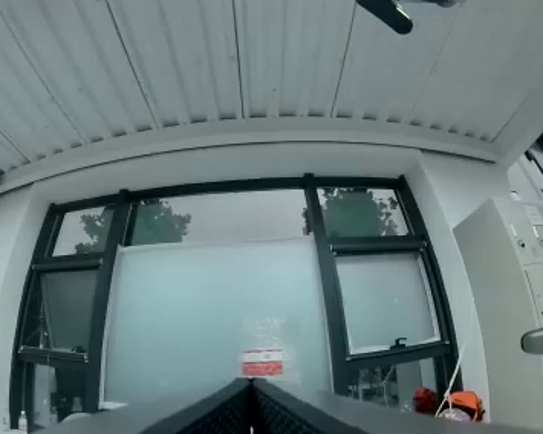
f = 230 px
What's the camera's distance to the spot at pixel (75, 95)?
135.1 centimeters from the camera.
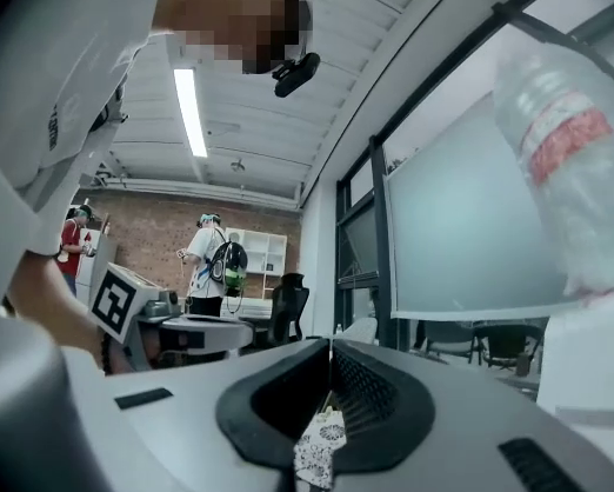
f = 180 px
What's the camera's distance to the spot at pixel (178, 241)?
274.6 centimeters from the camera.
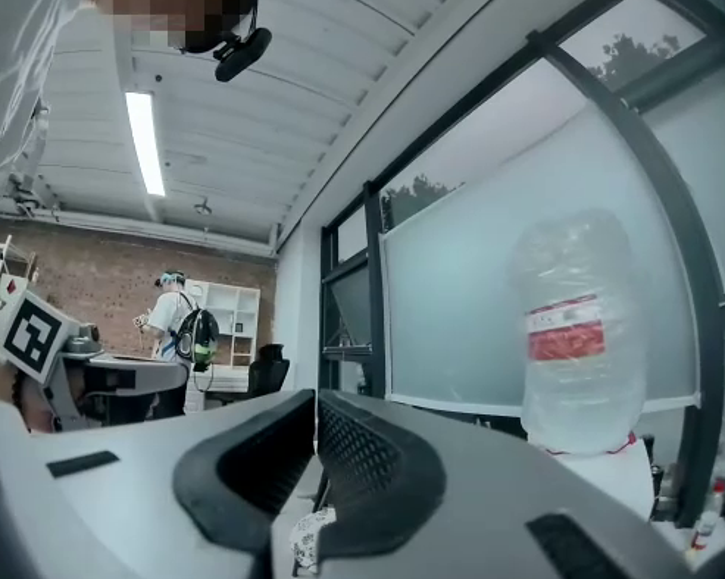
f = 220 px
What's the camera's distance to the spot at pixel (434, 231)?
137.0 centimeters from the camera.
